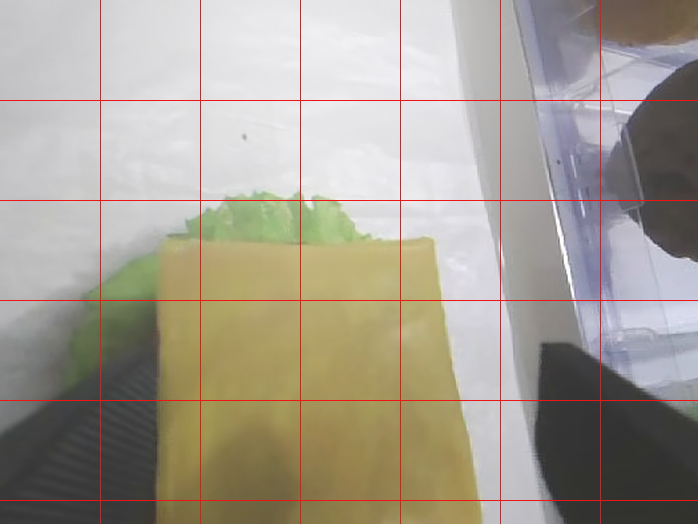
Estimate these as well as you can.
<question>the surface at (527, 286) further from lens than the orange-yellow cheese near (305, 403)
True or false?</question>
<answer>True.</answer>
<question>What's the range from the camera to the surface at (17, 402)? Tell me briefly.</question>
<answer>0.164 metres.</answer>
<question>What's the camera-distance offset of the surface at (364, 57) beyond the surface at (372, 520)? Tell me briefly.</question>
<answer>Looks like 0.096 metres.</answer>
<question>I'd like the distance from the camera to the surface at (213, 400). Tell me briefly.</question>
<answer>The camera is 0.143 metres from the surface at (213, 400).</answer>
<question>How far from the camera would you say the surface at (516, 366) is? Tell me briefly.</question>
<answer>It's 0.258 metres away.</answer>
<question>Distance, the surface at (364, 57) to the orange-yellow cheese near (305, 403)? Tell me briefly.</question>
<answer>That's roughly 0.151 metres.</answer>
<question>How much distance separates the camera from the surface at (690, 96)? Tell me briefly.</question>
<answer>Its depth is about 0.284 metres.</answer>
